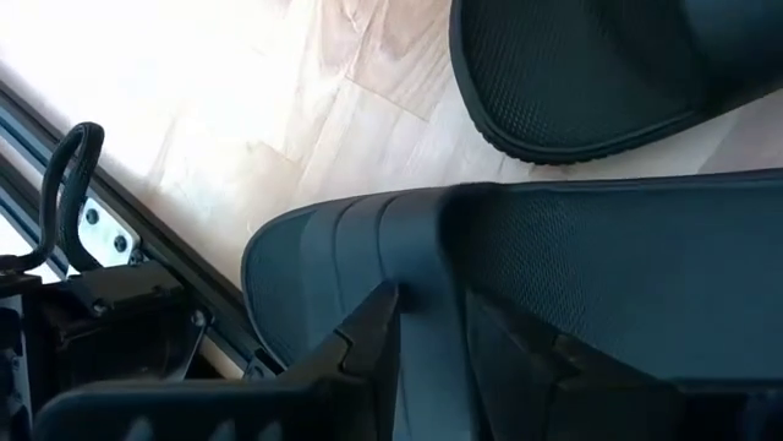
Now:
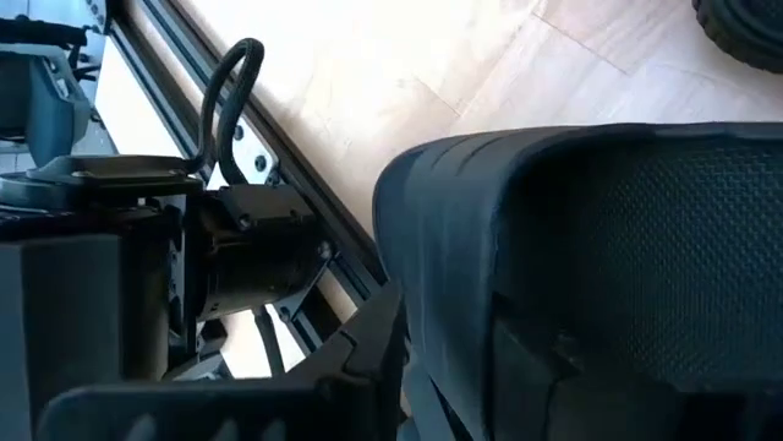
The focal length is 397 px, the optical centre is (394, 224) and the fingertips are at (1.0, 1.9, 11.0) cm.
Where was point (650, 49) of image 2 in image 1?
[436, 98]
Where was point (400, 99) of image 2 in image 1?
[250, 162]
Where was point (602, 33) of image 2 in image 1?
[400, 89]
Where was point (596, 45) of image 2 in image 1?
[398, 99]
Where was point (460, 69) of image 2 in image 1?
[297, 129]
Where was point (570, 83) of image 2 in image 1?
[384, 133]
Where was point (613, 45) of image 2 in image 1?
[410, 97]
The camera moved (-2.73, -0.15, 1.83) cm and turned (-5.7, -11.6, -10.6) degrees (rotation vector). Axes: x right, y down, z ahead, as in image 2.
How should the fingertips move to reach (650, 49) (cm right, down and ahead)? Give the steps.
Same point in image 1: (436, 98)
Lens distortion: small
Without the rotation = (436, 98) rotated by (5.7, 11.6, 10.6) degrees = (552, 64)
Shift in x = 552 - 650 = -98 px
Pixels from centre = 552 - 394 = 158 px
Depth = (focal length * move right - pixels from centre * move ahead) / shift = (397 * (-2.73) - 158 * 1.83) / (-98) = (-1083.81 - 289.14) / (-98) = -1372.95 / (-98) = 14.0 cm
Right of the camera = (x - centre x) * depth / focal length = (650 - 394) * 14.0 / 397 = 9.0 cm
Down from the camera = (y - centre y) * depth / focal length = (49 - 224) * 14.0 / 397 = -6.2 cm
From the fingertips = (right, down, depth) - fingertips = (9.0, -6.2, 14.0) - (1.0, 1.9, 11.0) = (8.0, -8.1, 3.0) cm
If I closed now, would that point be between the fingertips? no
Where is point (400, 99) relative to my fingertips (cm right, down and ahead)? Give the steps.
Same point in image 1: (250, 162)
Lens distortion: small
Without the rotation = (250, 162) rotated by (5.7, 11.6, 10.6) degrees = (350, 107)
Shift in x = 350 - 400 = -50 px
Pixels from centre = 350 - 394 = -44 px
Depth = (focal length * move right - pixels from centre * move ahead) / shift = (397 * (-2.73) - (-44) * 1.83) / (-50) = (-1083.81 - (-80.52)) / (-50) = -1003.29 / (-50) = 20.1 cm
Right of the camera = (x - centre x) * depth / focal length = (400 - 394) * 20.1 / 397 = 0.3 cm
Down from the camera = (y - centre y) * depth / focal length = (99 - 224) * 20.1 / 397 = -6.3 cm
From the fingertips = (right, down, depth) - fingertips = (0.3, -6.3, 20.1) - (1.0, 1.9, 11.0) = (-0.7, -8.2, 9.1) cm
If I closed now, would that point be between the fingertips? no
